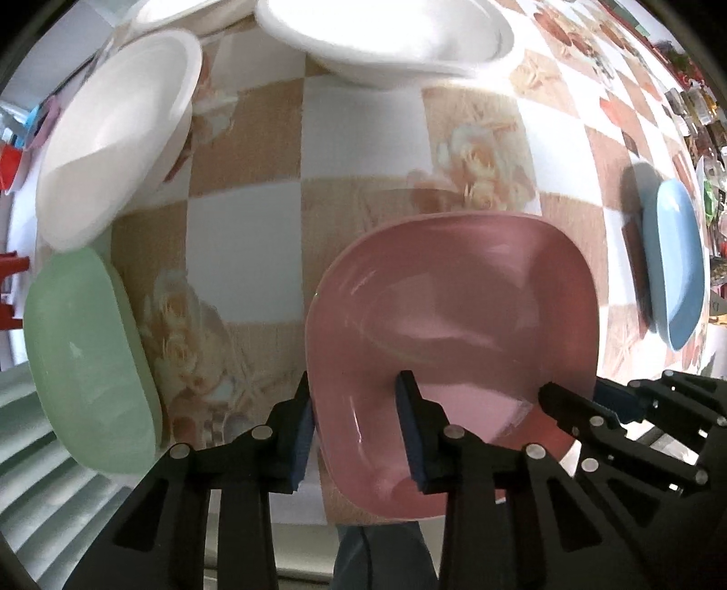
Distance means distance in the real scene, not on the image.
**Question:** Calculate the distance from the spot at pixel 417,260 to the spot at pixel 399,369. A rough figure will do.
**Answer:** 6 centimetres

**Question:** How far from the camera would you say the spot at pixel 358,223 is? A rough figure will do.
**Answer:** 14 centimetres

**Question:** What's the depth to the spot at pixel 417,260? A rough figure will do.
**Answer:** 13 centimetres

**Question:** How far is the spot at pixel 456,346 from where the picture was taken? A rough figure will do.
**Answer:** 14 centimetres

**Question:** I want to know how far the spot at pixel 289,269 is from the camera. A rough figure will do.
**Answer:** 14 centimetres

